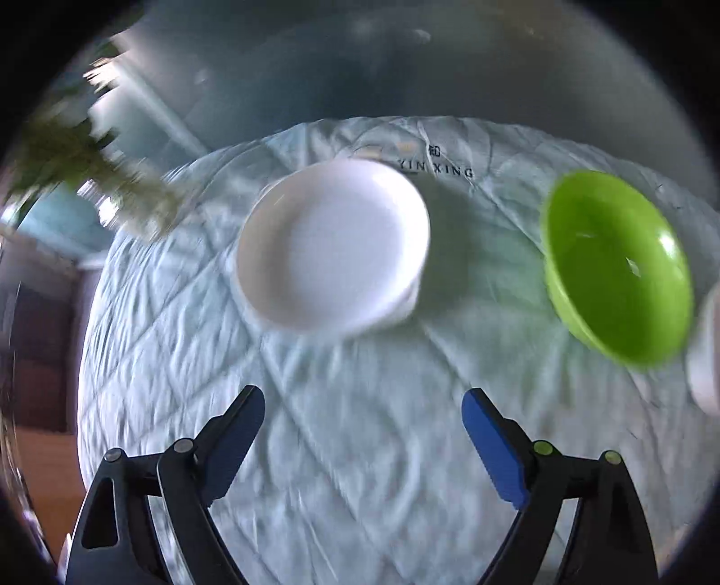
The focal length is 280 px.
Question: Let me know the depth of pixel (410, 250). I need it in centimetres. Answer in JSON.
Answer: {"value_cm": 18}

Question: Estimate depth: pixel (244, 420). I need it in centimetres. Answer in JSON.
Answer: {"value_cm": 8}

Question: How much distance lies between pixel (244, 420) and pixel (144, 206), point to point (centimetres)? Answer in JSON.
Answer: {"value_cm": 35}

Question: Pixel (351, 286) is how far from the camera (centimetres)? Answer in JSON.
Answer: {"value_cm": 19}

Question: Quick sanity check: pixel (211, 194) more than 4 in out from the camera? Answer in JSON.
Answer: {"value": true}

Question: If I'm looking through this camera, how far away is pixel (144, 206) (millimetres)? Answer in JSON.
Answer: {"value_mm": 259}

